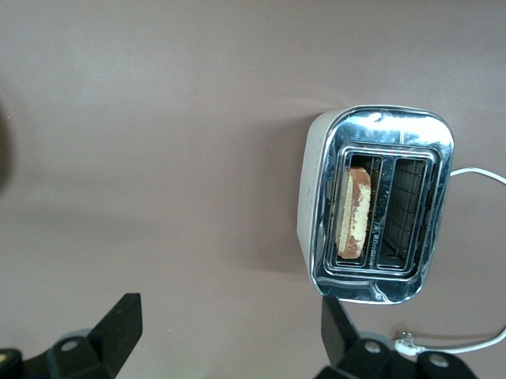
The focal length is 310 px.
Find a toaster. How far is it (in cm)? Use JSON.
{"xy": [401, 144], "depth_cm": 34.5}
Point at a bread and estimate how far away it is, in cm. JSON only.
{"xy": [356, 189], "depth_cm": 32.4}
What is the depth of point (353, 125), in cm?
34.5
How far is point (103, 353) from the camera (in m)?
0.11
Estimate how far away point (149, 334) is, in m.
0.62
